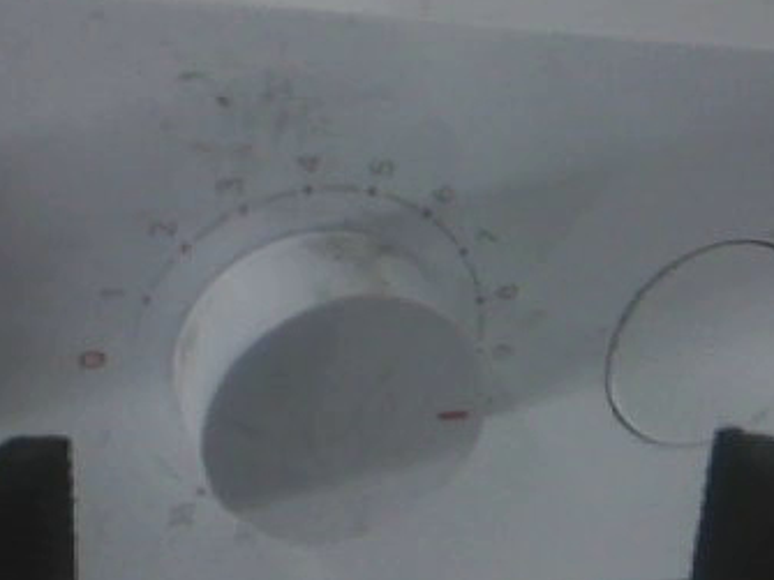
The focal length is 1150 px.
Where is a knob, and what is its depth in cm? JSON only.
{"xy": [326, 368], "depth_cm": 14.0}
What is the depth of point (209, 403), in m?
0.137
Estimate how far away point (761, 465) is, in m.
0.108
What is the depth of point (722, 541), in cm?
11.3
